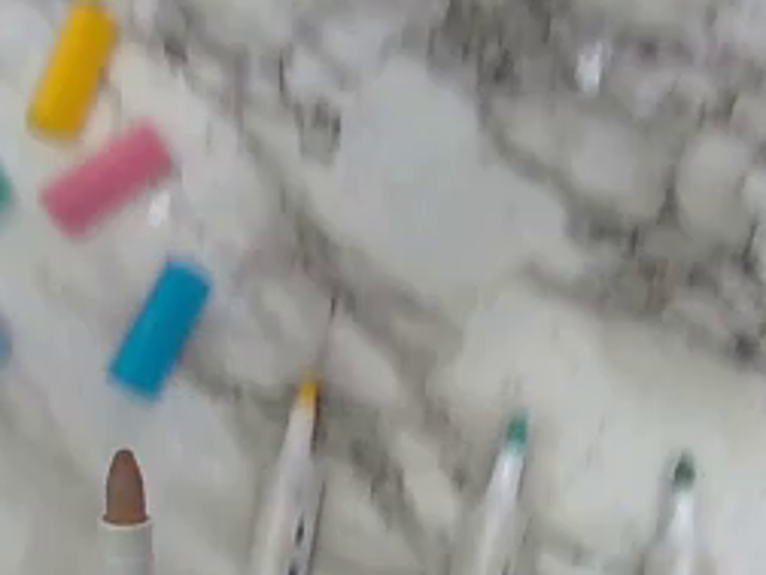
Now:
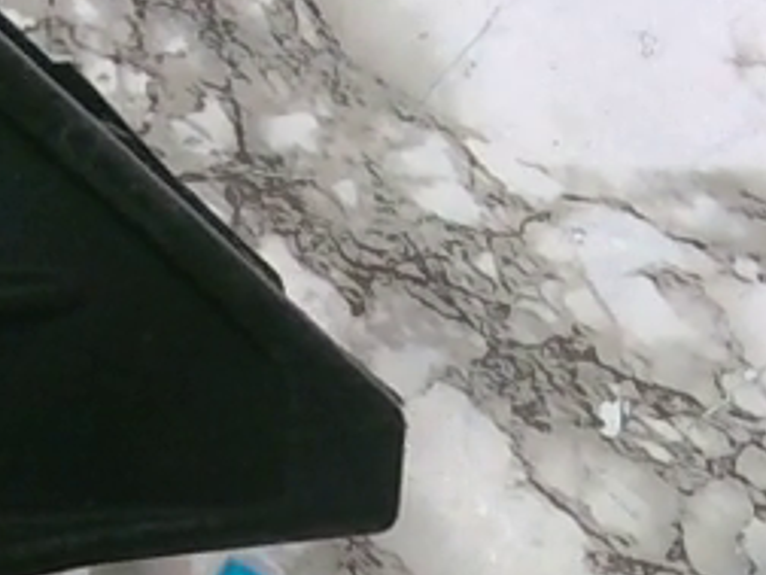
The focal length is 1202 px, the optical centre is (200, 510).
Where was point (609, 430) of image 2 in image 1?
[588, 87]
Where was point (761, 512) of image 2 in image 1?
[762, 162]
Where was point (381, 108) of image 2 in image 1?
out of view
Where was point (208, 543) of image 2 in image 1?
moved
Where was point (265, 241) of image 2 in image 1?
out of view
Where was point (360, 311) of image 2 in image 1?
out of view
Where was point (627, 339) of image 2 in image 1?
out of view
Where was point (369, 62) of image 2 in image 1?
out of view
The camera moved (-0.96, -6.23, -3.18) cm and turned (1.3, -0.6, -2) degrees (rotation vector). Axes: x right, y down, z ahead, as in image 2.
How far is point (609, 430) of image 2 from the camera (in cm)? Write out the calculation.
Same point in image 1: (588, 87)
Lens distortion: small
With the camera's turn undone = (588, 87) rotated by (-1.3, 0.6, 2) degrees = (613, 130)
Shift in y = 130 - 430 = -300 px
Pixels from centre = 130 - 510 = -380 px
Depth = (focal length * move down - pixels from centre * move ahead) / shift = (1202 * (-6.23) - (-380) * (-3.18)) / (-300) = (-7488.46 - 1208.4) / (-300) = -8696.86 / (-300) = 29.0 cm
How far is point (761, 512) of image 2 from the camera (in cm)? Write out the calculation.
Same point in image 1: (762, 162)
Lens distortion: small
With the camera's turn undone = (762, 162) rotated by (-1.3, 0.6, 2) degrees = (785, 210)
Shift in y = 210 - 512 = -302 px
Pixels from centre = 210 - 510 = -300 px
Depth = (focal length * move down - pixels from centre * move ahead) / shift = (1202 * (-6.23) - (-300) * (-3.18)) / (-302) = (-7488.46 - 954) / (-302) = -8442.46 / (-302) = 28.0 cm
